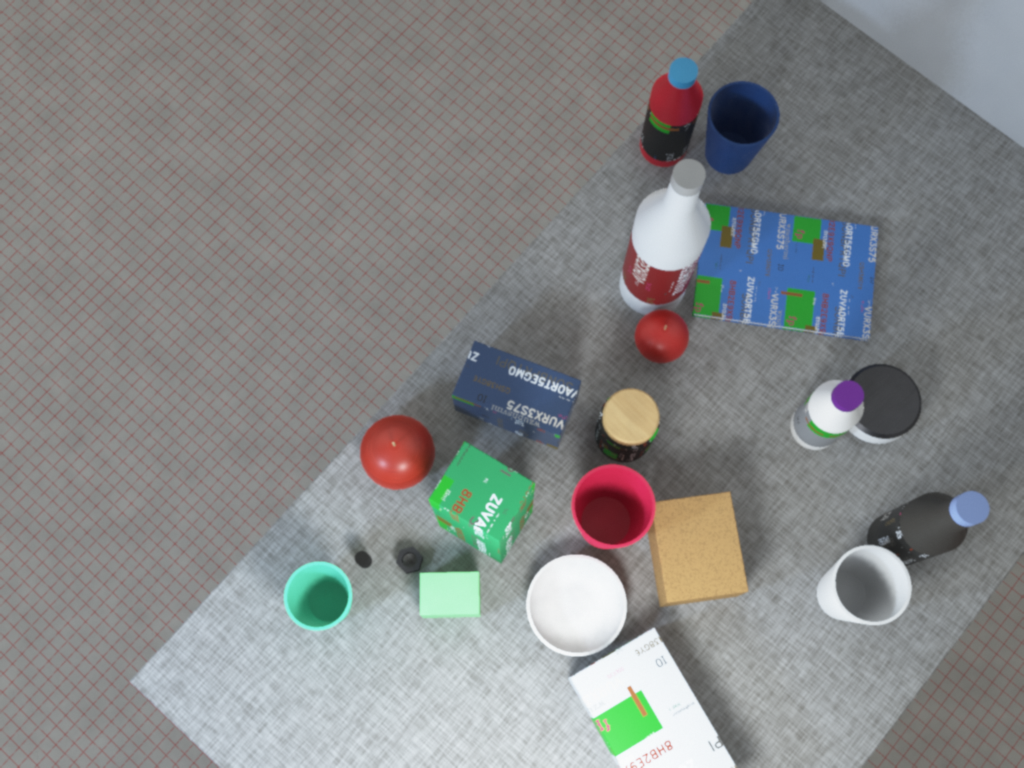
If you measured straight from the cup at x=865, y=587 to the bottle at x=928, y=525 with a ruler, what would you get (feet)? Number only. 0.5
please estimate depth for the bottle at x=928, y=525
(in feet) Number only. 3.8
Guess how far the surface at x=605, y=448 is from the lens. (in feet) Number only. 4.3
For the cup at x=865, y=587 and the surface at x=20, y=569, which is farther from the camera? surface at x=20, y=569
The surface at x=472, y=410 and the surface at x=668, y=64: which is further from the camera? surface at x=668, y=64
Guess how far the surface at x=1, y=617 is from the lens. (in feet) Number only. 6.8
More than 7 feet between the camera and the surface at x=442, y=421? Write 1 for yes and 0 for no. 0
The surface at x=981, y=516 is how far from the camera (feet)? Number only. 3.6
